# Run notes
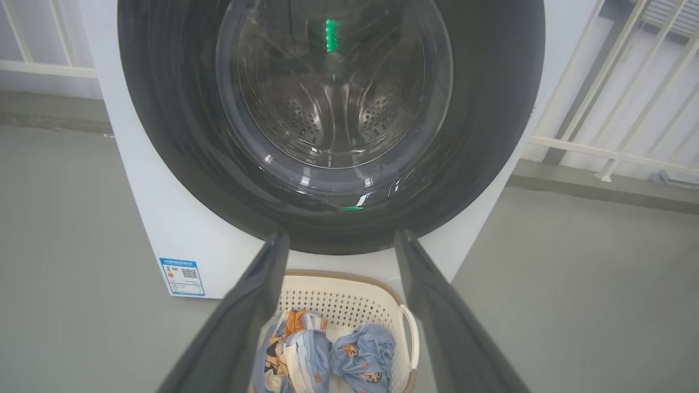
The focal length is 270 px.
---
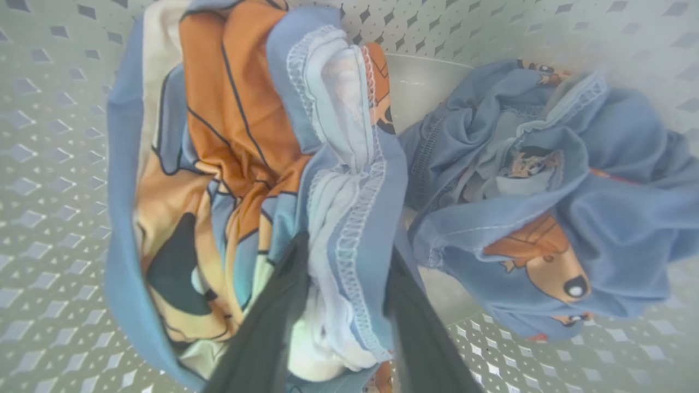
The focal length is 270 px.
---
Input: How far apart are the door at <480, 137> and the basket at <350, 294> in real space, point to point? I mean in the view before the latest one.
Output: ~36.3 cm
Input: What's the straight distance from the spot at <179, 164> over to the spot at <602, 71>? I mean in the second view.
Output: That's roughly 17.9 cm.
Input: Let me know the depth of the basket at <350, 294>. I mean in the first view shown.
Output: Looks like 51.9 cm.
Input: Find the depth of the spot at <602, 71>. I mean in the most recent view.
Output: The camera is 10.8 cm from the spot at <602, 71>.
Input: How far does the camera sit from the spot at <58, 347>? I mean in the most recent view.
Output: Somewhere near 9.1 cm.
